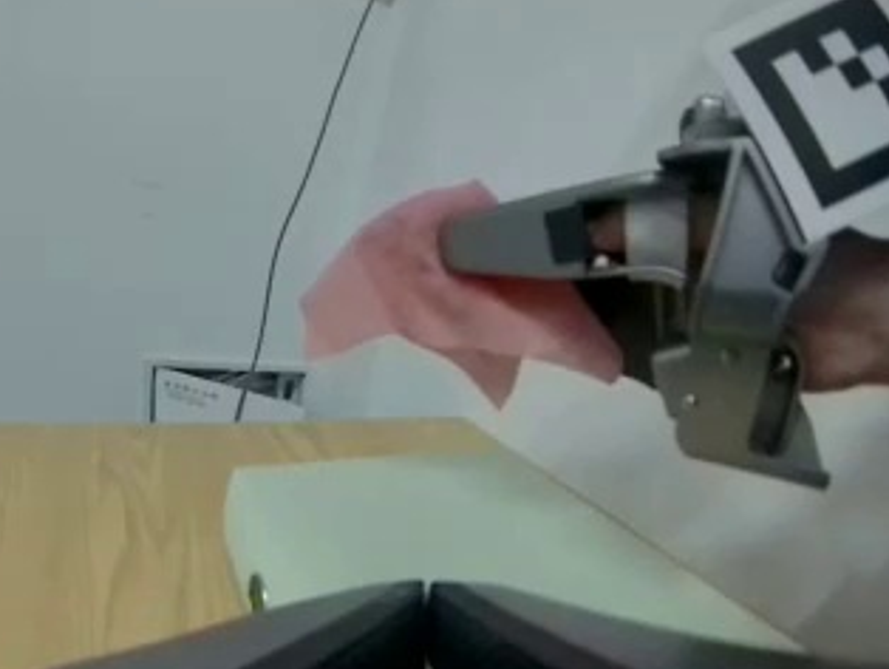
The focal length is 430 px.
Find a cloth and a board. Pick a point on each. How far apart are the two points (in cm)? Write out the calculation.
Cloth: at (392, 284), depth ≈ 21.1 cm
Board: at (411, 514), depth ≈ 25.3 cm
Offset across the image ≈ 13.2 cm
Depth offset = 25.3 − 21.1 = 4.2 cm
Straight-line distance = √(offset across the image² + depth offset²) = √(13.2² + 4.2²) = 13.9 cm
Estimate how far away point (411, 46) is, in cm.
66.6
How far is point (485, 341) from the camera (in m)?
0.20
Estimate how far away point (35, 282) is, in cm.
52.9
